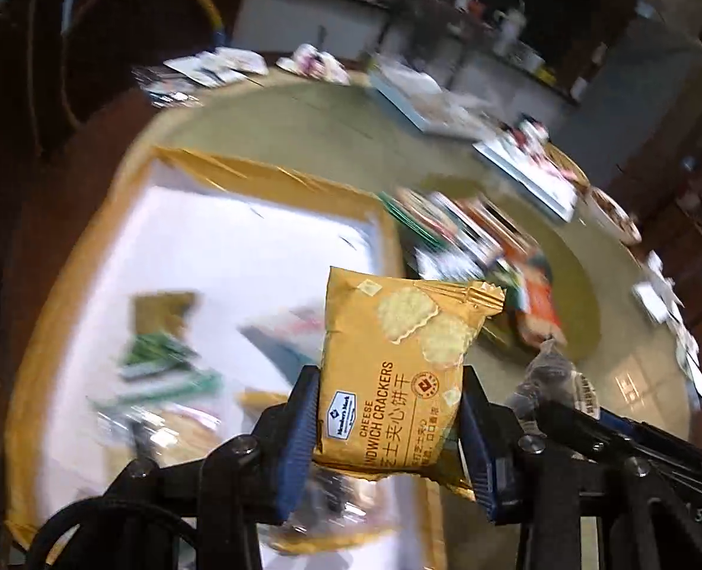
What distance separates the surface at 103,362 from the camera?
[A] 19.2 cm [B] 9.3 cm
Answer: A
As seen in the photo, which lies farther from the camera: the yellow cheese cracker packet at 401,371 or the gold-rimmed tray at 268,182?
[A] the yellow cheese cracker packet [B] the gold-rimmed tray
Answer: B
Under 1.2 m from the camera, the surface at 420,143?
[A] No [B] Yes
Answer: B
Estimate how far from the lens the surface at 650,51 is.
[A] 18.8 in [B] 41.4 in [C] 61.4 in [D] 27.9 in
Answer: B
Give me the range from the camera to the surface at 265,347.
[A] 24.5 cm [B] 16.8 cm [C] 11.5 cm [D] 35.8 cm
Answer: A
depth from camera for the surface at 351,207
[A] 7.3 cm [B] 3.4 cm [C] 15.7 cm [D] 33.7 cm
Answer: D
